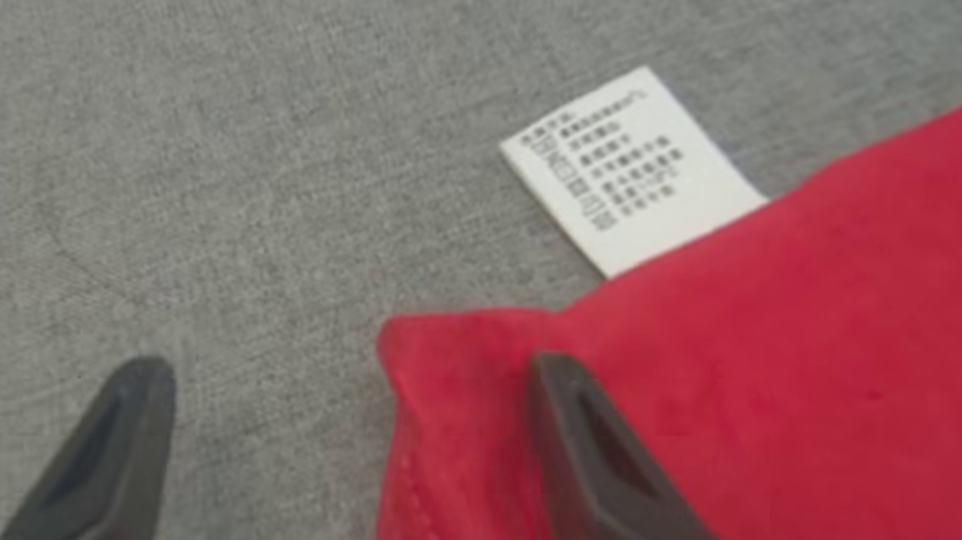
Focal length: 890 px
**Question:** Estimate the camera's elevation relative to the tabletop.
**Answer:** 10.1 centimetres

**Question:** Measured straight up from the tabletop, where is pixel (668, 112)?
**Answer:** 0.0 centimetres

